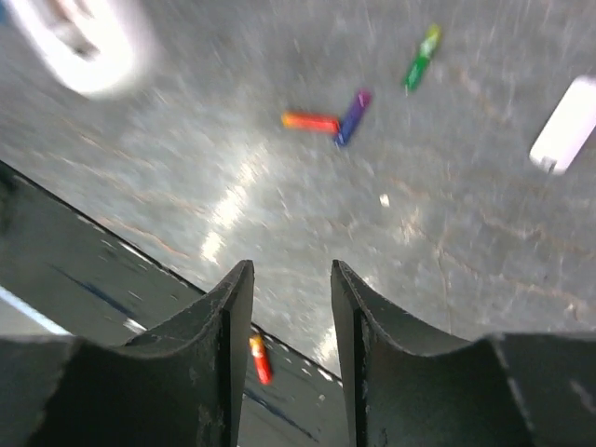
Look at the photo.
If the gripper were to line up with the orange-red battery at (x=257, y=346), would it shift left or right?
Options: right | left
left
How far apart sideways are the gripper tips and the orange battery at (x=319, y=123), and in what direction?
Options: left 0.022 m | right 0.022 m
right 0.022 m
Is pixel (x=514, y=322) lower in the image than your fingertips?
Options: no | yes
yes
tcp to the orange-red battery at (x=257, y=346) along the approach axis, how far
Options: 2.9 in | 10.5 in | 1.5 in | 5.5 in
1.5 in
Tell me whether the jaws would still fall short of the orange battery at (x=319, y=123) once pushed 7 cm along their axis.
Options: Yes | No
Yes
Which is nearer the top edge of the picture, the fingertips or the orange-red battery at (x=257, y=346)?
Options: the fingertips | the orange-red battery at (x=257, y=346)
the fingertips
